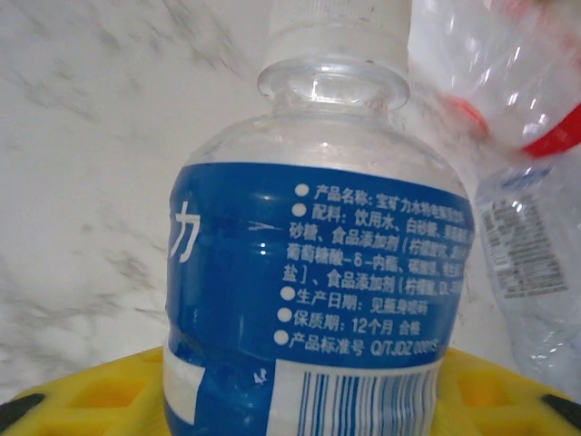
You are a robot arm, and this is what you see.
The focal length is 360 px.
In this picture, how far from the camera is the surface at <132, 139>? Measure in inches.
10 inches
Q: distance between the surface at <518, 124> and the surface at <132, 139>? Measure in inches.
9 inches
Estimate the camera's range to the surface at <346, 90>. Measure in inches.
3 inches
the camera and the surface at <79, 281> less than 4 inches apart? Answer yes or no.
no
The surface at <113, 93> is how far from the camera? Measure in inches.
10 inches
Please report the distance between the lens and the surface at <518, 124>. Measure in inches.
7 inches
How far from the camera would you say the surface at <546, 86> is? Measure in inches.
6 inches
